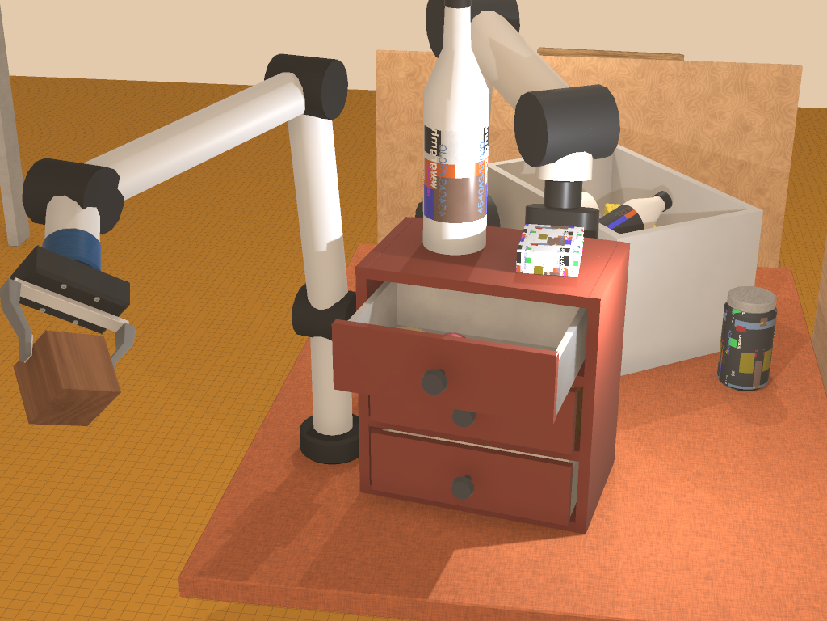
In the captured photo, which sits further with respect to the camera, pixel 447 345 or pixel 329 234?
pixel 329 234

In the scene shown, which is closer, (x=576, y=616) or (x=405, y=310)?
(x=576, y=616)

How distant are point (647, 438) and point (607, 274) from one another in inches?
14.00

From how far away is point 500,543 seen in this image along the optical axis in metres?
1.515

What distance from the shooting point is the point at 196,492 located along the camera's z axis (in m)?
3.155

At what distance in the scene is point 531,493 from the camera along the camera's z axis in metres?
1.521

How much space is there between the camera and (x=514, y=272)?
147.6 centimetres

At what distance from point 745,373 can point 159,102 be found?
5.048m

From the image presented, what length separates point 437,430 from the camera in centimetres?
153.0

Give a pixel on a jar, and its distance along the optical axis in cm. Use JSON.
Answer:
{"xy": [747, 338], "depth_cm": 182.3}

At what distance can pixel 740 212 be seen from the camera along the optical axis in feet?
6.255

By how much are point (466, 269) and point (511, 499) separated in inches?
11.03

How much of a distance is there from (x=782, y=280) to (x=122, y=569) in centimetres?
156.0

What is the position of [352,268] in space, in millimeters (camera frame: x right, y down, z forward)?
(-108, -75, 2289)

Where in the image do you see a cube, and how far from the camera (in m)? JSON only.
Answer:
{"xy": [67, 379], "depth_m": 1.103}

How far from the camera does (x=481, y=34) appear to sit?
6.007 ft

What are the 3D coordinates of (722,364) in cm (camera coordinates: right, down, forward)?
(44.6, 7.8, 186.7)

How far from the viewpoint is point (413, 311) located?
1557mm

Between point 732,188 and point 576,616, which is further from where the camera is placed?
point 732,188
